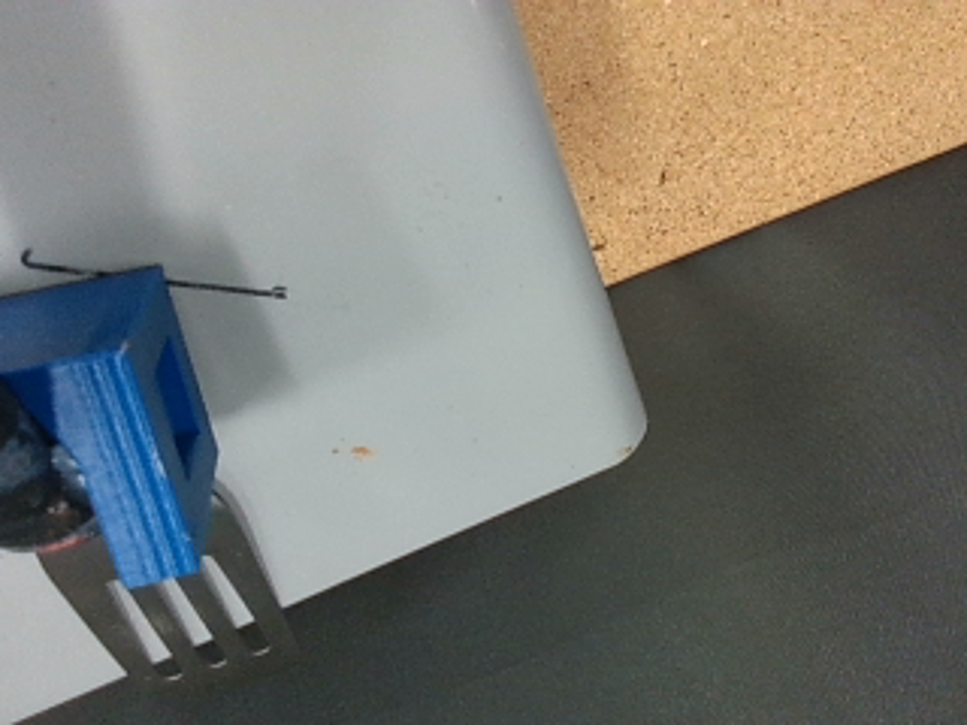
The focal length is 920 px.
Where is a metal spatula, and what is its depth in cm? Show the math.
Pixel: (80, 566)
Endpoints: (94, 631), (262, 572)
Span in the image = sqrt((262 - 94)**2 + (631 - 572)**2) = 178 px
True span ~ 4.2 cm
Distance from the camera = focal length * true span / span in the image = 920 * 4.2 / 178 = 21.7 cm
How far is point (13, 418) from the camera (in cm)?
12.5
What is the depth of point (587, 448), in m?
0.226
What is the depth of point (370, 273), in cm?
17.9
